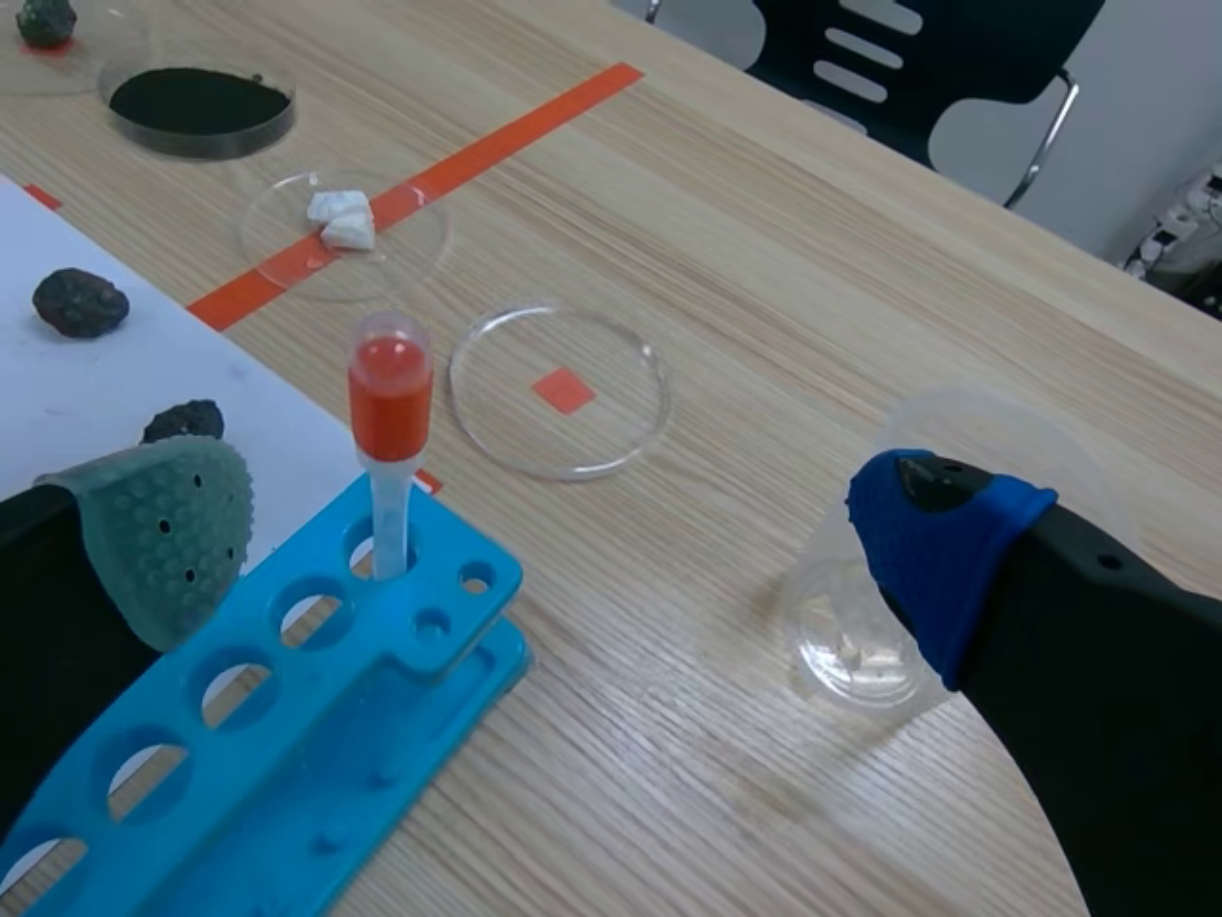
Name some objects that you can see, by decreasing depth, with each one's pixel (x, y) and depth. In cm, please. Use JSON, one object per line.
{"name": "black chair", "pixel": [896, 79], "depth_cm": 98.4}
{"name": "petri dish with black powder", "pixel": [174, 100], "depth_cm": 37.3}
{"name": "clear petri dish", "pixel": [270, 228], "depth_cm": 33.9}
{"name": "white stone", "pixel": [325, 207], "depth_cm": 33.6}
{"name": "white stone", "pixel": [356, 232], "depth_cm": 33.3}
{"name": "clear petri dish", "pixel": [550, 390], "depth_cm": 31.6}
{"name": "dark rock", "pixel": [75, 302], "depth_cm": 27.5}
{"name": "white paper sheet", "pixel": [63, 404], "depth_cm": 26.8}
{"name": "dark rock", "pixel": [195, 417], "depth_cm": 25.5}
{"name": "blue test tube rack", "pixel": [272, 810], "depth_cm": 19.7}
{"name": "plastic pipette", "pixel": [390, 371], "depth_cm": 10.9}

